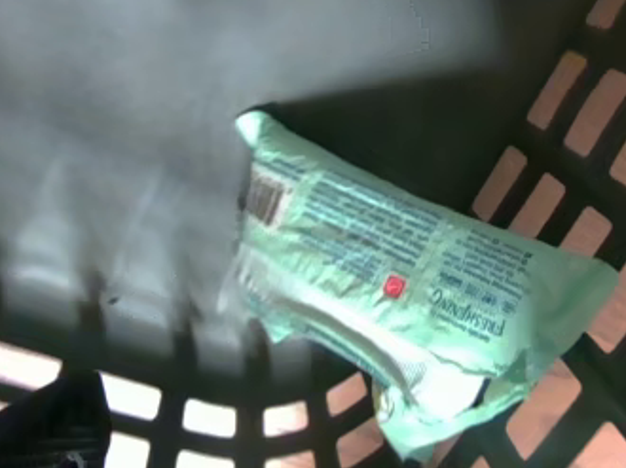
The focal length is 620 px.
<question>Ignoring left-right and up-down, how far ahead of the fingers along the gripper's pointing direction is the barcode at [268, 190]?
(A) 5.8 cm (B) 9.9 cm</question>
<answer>B</answer>
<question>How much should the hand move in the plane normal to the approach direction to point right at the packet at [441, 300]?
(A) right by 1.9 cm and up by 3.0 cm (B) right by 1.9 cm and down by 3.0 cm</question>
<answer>B</answer>
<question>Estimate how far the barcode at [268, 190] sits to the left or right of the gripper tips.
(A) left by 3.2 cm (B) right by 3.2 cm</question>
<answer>A</answer>
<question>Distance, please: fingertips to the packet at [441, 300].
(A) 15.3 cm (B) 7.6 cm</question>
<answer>B</answer>
